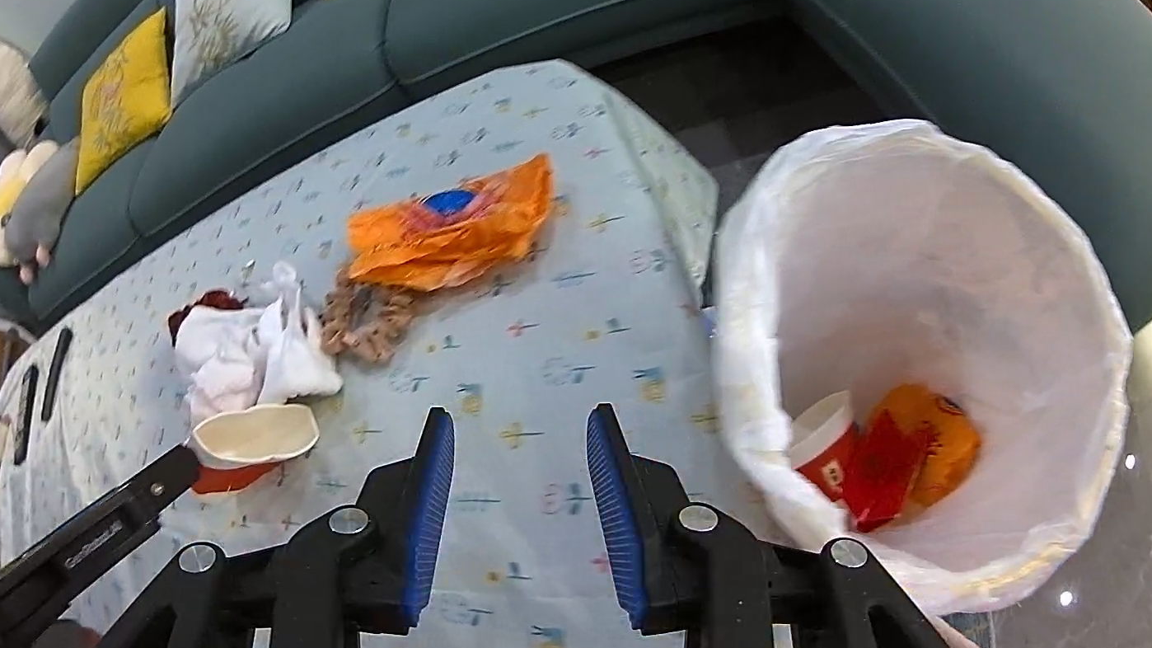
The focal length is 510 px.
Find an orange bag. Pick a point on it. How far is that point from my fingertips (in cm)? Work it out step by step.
Where the fingertips would meet: pixel (521, 439), depth ≈ 12.9 cm
Orange bag: pixel (442, 240), depth ≈ 31.6 cm
Ahead = object depth − fingertip depth = 31.6 − 12.9 = 18.7 cm
Right of the fingertips ≈ -4.8 cm
Down from the fingertips ≈ -7.3 cm
Total distance = √(ahead² + right² + down²) = √(18.7² + (-4.8)² + (-7.3)²) = 20.6 cm
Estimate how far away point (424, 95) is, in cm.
79.7
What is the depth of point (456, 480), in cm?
25.4
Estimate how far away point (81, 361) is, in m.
0.50
